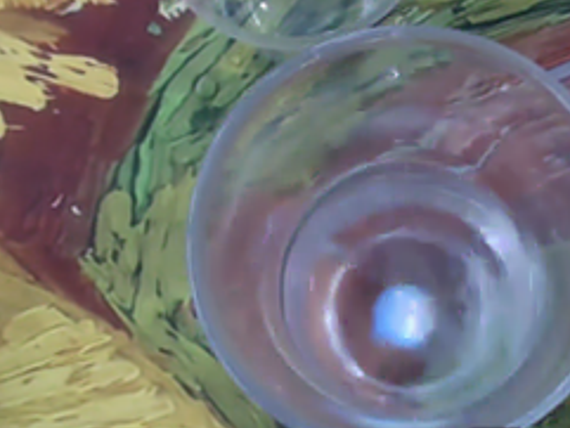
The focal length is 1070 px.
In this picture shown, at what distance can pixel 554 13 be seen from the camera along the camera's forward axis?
0.37 m

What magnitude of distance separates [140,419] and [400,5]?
166 millimetres

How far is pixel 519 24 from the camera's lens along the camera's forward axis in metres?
0.37

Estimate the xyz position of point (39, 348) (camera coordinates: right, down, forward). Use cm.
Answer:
(-8.0, 4.4, 37.0)

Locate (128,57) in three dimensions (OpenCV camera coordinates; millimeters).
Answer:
(-53, -54, 374)

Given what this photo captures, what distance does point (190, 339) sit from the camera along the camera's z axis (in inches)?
14.52

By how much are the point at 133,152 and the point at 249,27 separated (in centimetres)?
5.8

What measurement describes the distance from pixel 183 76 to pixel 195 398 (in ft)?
0.36

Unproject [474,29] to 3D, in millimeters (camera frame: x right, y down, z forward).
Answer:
(67, -65, 371)

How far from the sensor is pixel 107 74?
37.4cm

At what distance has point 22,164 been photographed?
37.3 cm

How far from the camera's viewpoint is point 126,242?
370 millimetres

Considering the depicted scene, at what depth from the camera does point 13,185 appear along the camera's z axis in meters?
0.37

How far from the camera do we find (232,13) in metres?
0.37

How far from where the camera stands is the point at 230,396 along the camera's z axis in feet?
1.20
